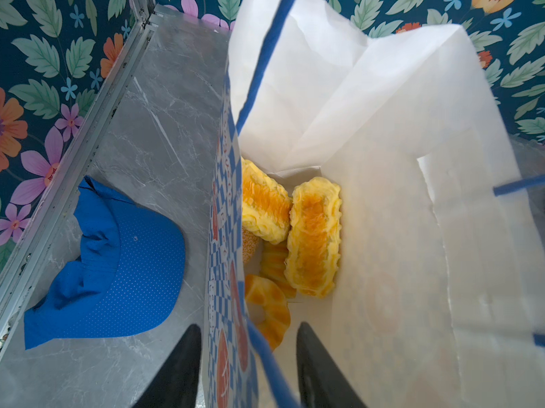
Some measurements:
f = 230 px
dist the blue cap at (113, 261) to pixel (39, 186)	0.205 m
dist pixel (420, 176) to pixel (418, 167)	0.006 m
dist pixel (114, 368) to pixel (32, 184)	0.290 m
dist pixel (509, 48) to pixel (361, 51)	0.529 m
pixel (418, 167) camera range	0.165 m
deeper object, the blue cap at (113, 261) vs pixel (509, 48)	pixel (509, 48)
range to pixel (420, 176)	0.164 m
